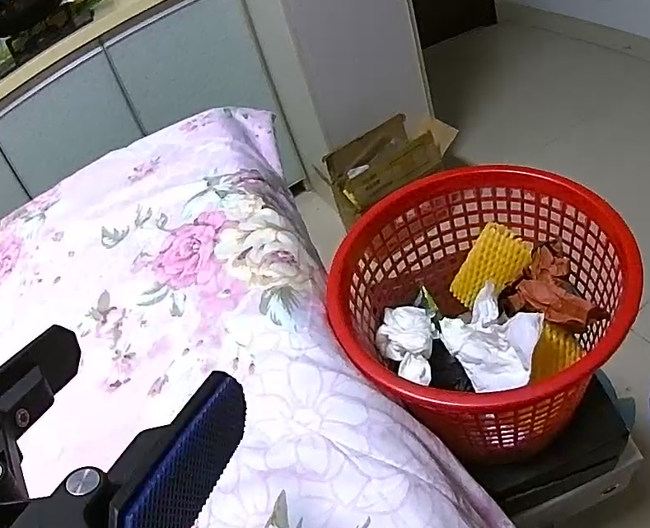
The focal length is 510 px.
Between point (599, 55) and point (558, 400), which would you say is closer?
point (558, 400)

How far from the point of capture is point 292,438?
0.253m

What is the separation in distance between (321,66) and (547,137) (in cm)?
78.8

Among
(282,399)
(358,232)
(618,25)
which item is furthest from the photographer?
(618,25)

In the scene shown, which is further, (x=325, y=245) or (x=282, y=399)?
(x=325, y=245)

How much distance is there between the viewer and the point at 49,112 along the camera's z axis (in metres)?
1.119

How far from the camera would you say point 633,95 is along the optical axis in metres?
1.486

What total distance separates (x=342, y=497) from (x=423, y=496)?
0.124 ft

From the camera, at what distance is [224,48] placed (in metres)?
1.257

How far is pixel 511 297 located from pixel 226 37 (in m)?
1.151

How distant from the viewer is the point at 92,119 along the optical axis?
46.75 inches

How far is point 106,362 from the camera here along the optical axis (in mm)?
343

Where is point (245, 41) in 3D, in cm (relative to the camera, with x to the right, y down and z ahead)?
(-23.8, -58.8, 127.3)

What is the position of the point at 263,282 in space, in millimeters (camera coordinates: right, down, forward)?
(-42, 12, 338)

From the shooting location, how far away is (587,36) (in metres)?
1.858

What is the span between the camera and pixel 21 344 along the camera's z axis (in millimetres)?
395

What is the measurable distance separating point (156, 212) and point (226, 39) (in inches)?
37.83
